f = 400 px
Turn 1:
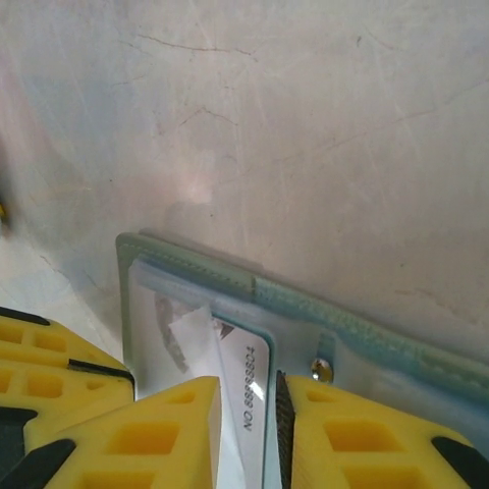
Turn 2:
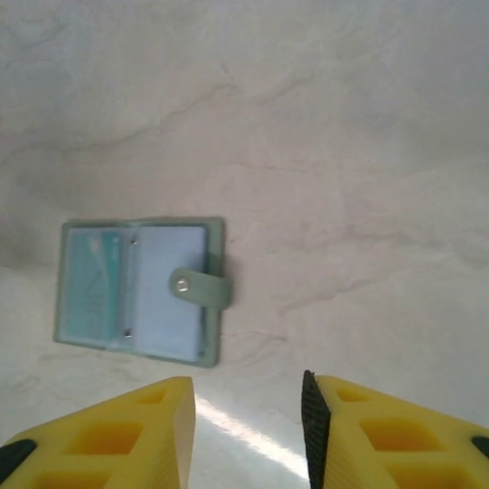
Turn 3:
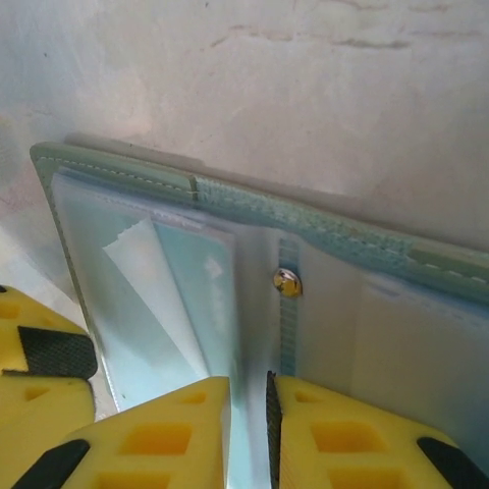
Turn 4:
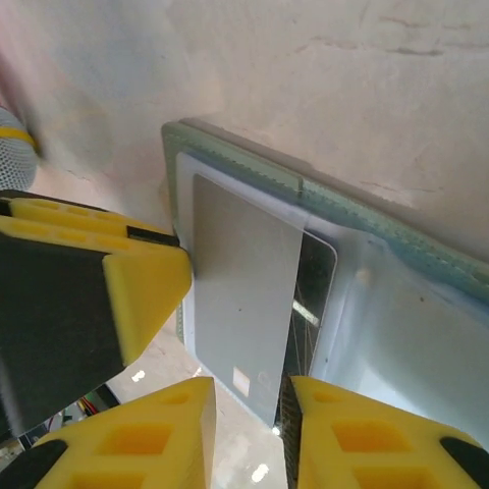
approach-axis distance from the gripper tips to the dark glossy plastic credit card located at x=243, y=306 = 1.5 inches
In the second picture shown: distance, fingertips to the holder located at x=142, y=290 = 8.7 inches
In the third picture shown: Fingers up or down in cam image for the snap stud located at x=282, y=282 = up
